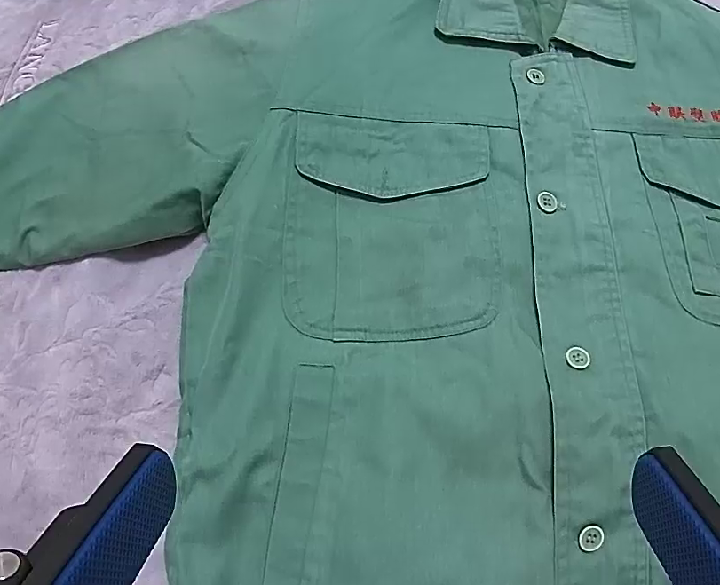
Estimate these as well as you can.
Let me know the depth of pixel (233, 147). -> 36.6 cm
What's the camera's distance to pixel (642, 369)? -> 29.0 cm
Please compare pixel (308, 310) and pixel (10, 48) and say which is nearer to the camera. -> Pixel (308, 310)
